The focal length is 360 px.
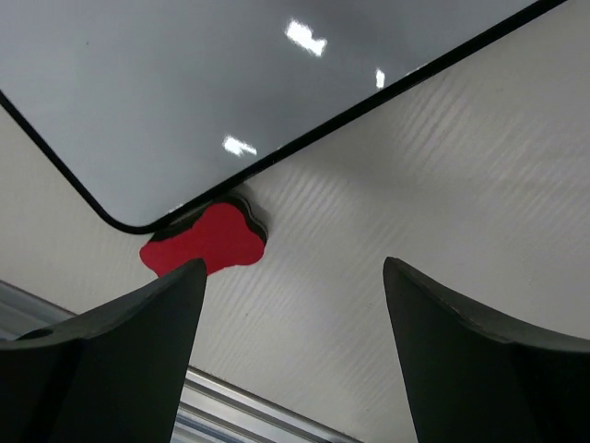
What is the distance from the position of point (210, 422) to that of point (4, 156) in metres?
0.245

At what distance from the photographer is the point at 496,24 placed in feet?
0.494

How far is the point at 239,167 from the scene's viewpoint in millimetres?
192

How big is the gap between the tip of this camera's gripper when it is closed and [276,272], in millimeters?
74

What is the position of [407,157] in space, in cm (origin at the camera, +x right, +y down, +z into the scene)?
(5.6, -3.5, 18.1)

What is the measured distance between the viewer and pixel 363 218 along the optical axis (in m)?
0.198

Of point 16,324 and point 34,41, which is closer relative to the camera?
point 34,41

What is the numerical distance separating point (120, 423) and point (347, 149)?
0.481ft

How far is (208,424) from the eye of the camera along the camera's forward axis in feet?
0.987

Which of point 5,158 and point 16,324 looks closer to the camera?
point 5,158

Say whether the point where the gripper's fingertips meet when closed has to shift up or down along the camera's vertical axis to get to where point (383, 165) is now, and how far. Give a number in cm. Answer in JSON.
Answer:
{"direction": "up", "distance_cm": 4.9}

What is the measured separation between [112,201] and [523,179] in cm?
22.5

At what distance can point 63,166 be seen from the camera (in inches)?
8.09

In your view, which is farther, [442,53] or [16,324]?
[16,324]

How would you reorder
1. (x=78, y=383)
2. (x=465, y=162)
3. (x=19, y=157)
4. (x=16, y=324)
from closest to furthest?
(x=78, y=383)
(x=465, y=162)
(x=19, y=157)
(x=16, y=324)

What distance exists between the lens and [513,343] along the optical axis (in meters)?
0.066

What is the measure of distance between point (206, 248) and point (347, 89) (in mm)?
111

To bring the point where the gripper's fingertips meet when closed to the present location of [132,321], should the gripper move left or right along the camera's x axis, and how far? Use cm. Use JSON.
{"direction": "left", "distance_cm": 3.8}

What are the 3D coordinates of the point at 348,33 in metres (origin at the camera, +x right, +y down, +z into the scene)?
(0.023, -0.085, 0.158)

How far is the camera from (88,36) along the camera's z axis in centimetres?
17.1

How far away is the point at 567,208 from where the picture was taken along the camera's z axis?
0.183 meters

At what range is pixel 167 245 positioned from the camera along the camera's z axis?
20.3 cm

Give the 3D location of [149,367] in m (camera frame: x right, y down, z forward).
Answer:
(-0.039, 0.038, 0.096)

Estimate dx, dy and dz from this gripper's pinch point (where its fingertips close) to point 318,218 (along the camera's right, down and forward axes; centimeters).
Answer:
(1.4, -2.2, 5.2)

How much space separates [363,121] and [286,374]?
0.611ft

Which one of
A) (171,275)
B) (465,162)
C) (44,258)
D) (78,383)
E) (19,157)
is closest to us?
(78,383)

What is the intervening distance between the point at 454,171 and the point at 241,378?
0.208 metres
